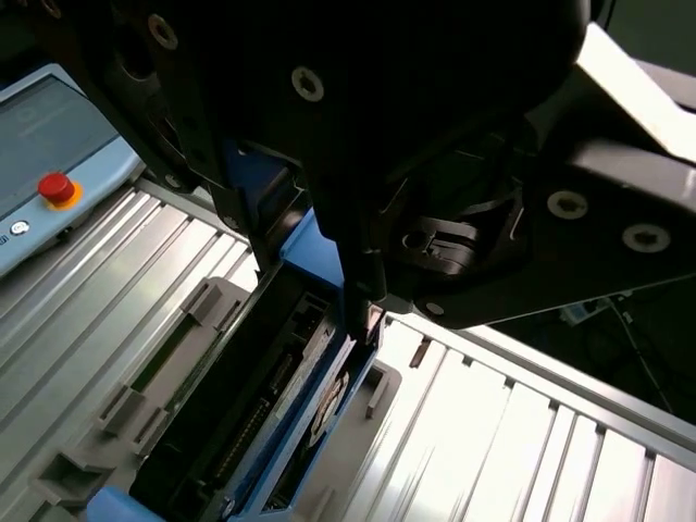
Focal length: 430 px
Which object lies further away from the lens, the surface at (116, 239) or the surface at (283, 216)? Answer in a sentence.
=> Seen from the camera, of the surface at (116, 239) and the surface at (283, 216) the further one is the surface at (116, 239).
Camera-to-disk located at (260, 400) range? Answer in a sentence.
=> From the lens, the disk located at (260, 400) is about 12.4 centimeters away.
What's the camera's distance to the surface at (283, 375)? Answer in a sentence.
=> The photo places the surface at (283, 375) at a depth of 12.8 centimeters.
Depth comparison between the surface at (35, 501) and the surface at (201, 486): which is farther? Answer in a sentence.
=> Between the surface at (201, 486) and the surface at (35, 501), the one that lies farther from the camera is the surface at (35, 501).
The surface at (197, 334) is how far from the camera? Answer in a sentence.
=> In camera coordinates, the surface at (197, 334) has a depth of 38.5 centimeters.
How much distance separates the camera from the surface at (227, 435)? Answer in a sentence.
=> From the lens, the surface at (227, 435) is about 12.0 centimeters away.
